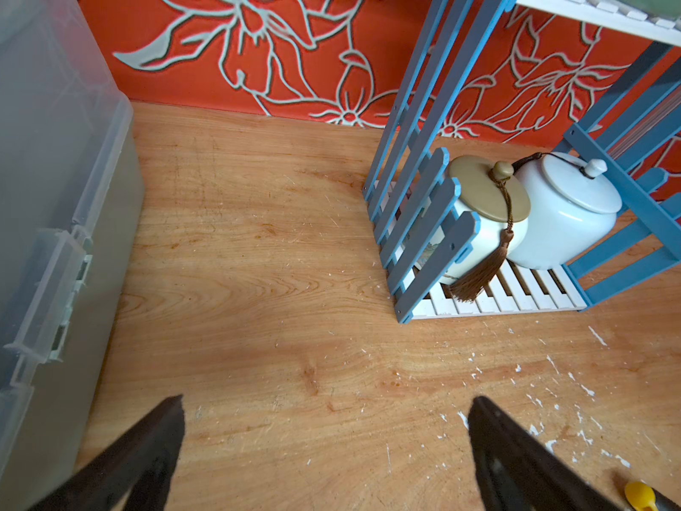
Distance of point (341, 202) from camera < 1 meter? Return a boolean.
True
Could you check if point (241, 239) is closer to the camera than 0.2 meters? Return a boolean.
False
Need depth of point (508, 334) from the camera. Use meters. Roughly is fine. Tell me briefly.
Seen from the camera, point (508, 334) lies at a depth of 0.38 meters.
